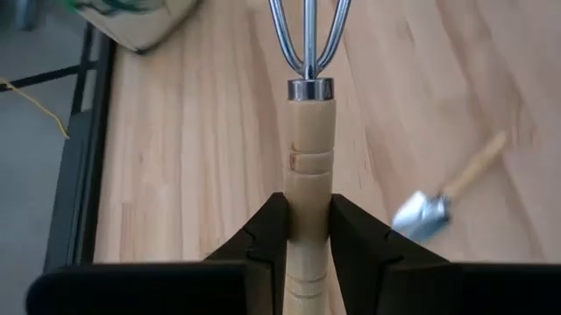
camera distance pixel <58, 186> minus pixel <365, 98>: 113.1 centimetres
range to the rake located at <307, 131>: 9.3 centimetres
viewer distance to pixel <252, 70>: 43.0 centimetres
depth at pixel <47, 207>: 148.1 centimetres
viewer distance to pixel <67, 14>: 198.0 centimetres
